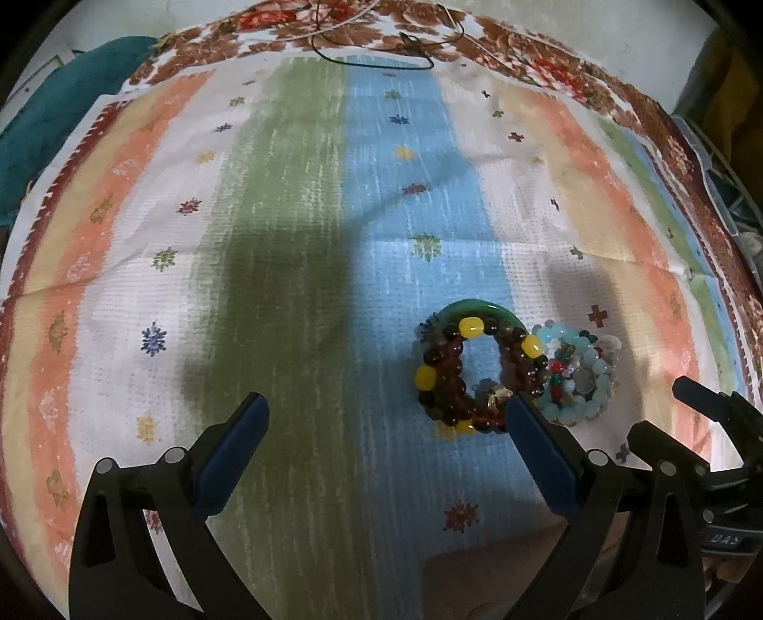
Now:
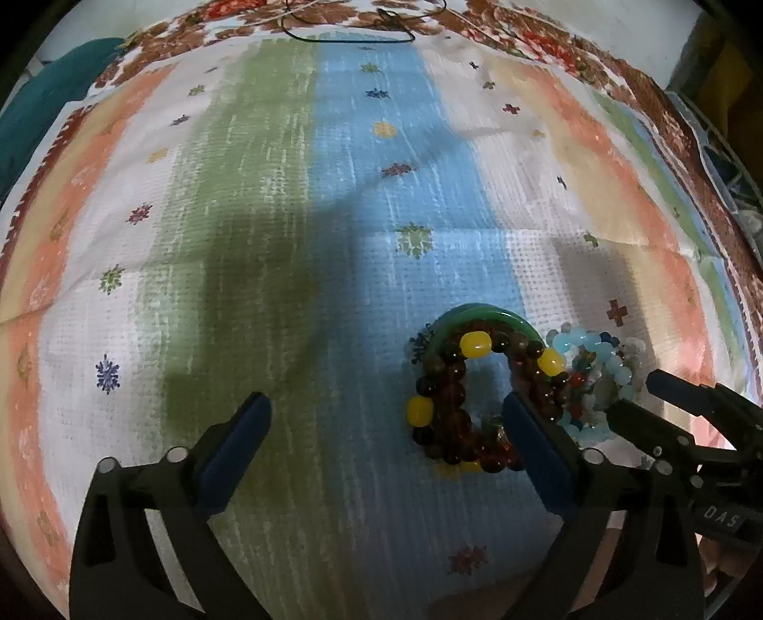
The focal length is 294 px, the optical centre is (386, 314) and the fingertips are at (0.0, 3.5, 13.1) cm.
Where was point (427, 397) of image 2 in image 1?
[431, 366]
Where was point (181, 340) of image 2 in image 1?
[229, 313]
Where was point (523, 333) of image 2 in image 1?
[510, 322]
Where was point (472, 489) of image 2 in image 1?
[466, 450]
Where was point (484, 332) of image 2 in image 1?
[478, 317]
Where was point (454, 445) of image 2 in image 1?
[452, 409]
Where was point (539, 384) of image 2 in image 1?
[523, 364]
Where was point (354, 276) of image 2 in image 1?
[378, 272]
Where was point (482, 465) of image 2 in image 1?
[475, 426]
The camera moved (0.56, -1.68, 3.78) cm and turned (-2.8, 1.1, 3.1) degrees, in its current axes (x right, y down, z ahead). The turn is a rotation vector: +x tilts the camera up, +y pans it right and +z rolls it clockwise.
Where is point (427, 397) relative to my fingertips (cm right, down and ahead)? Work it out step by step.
In image 1: (431, 366)
Lens distortion: small
Corrected for the turn = (431, 366) rotated by (2.8, -1.1, -3.1) degrees = (427, 349)
Parallax in y = 349 - 397 = -48 px
Pixels from centre = 349 - 314 = 35 px
Depth = (focal length * move down - pixels from centre * move ahead) / parallax = (294 * (-1.68) - 35 * 3.78) / (-48) = (-493.92 - 132.3) / (-48) = -626.22 / (-48) = 13.0 cm
Right of the camera = (x - centre x) * depth / focal length = (427 - 386) * 13.0 / 294 = 1.8 cm
Down from the camera = (y - centre y) * depth / focal length = (397 - 314) * 13.0 / 294 = 3.7 cm
Offset = (right, down, depth) - fingertips = (1.8, 3.7, 13.0) - (0.0, 3.5, 13.1) = (1.8, 0.2, -0.1) cm
Between the fingers? yes
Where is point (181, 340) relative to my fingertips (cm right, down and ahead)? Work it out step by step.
In image 1: (229, 313)
Lens distortion: too large to triangulate
Depth ≈ 12.3 cm
Right of the camera ≈ -10.5 cm
Down from the camera ≈ 1.3 cm
Offset = (right, down, depth) - fingertips = (-10.5, 1.3, 12.3) - (0.0, 3.5, 13.1) = (-10.5, -2.2, -0.8) cm
Between the fingers? no
